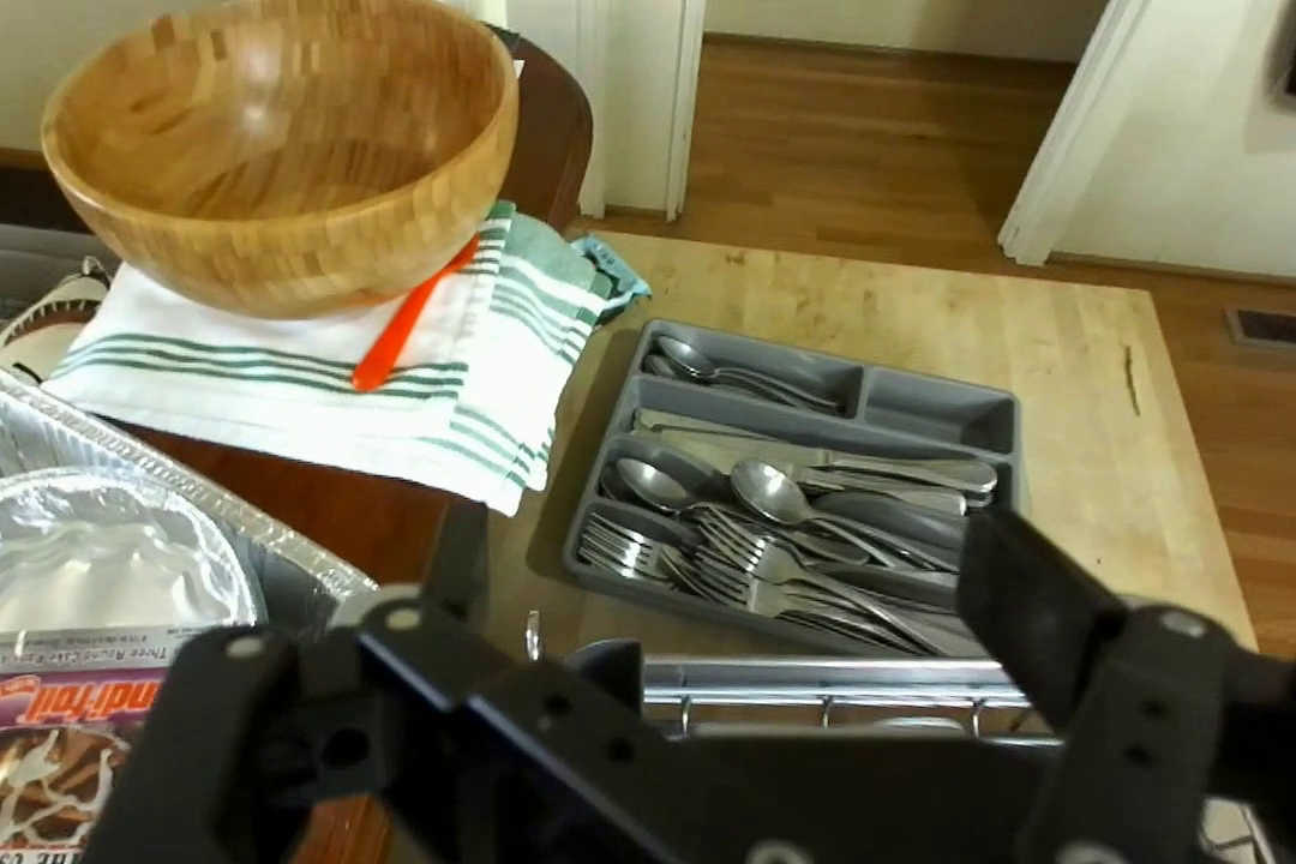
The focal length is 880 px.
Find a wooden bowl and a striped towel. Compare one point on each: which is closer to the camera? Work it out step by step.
Wooden bowl: pixel (277, 139), depth ≈ 64.7 cm
Striped towel: pixel (475, 457), depth ≈ 52.6 cm
Depths: 52.6 < 64.7
Closer to the camera: striped towel
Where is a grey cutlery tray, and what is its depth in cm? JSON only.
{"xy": [917, 415], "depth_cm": 72.6}
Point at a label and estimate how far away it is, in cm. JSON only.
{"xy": [0, 715], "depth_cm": 41.3}
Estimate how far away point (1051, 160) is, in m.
1.970
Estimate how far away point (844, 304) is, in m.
0.822
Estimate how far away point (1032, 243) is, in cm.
211.4
